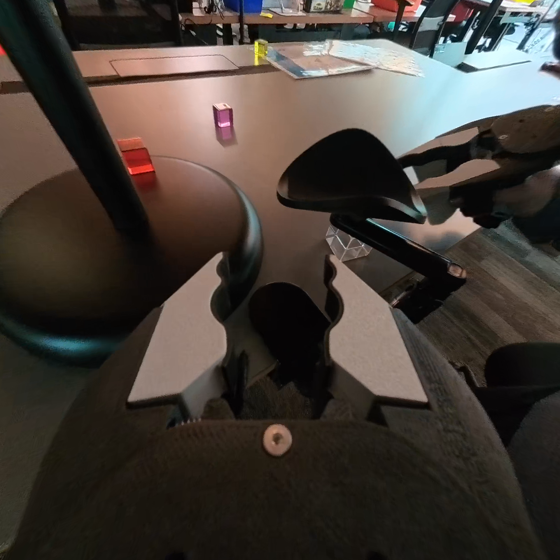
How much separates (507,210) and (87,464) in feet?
1.234

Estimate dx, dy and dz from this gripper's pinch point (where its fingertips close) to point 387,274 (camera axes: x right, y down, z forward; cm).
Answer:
(11.8, 0.9, 10.7)

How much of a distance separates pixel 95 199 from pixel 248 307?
0.602ft

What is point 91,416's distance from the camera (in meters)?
0.058

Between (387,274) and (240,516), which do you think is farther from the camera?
(387,274)

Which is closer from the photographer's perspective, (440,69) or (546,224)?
(546,224)

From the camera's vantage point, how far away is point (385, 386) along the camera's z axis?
2.55 inches

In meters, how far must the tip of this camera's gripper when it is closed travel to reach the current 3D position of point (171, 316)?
0.082

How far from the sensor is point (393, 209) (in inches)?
6.72

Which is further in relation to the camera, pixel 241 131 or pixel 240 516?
pixel 241 131

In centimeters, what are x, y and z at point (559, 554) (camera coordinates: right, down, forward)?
(14.0, 13.8, 11.8)

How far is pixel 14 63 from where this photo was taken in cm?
11.8

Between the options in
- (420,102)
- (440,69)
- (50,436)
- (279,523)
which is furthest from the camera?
(440,69)

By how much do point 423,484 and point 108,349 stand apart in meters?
0.196

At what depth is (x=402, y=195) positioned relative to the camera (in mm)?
175

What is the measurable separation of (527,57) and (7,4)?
2243 millimetres

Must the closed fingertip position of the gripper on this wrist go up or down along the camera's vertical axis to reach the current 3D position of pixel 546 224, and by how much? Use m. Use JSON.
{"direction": "up", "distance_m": 0.045}

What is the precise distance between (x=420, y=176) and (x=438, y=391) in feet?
1.037

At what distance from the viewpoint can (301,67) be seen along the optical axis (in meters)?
0.594

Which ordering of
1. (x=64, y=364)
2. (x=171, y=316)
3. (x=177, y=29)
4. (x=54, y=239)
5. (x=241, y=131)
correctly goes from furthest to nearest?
(x=177, y=29) → (x=241, y=131) → (x=54, y=239) → (x=64, y=364) → (x=171, y=316)

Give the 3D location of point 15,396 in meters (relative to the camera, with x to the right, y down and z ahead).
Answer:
(-0.183, 0.081, 0.163)

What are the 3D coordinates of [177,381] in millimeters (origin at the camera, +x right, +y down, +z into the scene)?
(-29, 28, 65)

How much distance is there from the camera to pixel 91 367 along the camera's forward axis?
0.582 feet

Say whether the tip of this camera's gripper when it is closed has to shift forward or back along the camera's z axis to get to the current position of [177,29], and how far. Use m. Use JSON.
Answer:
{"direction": "forward", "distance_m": 0.922}

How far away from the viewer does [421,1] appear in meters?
2.181

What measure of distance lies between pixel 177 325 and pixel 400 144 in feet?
1.652

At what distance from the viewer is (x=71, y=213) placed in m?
0.217
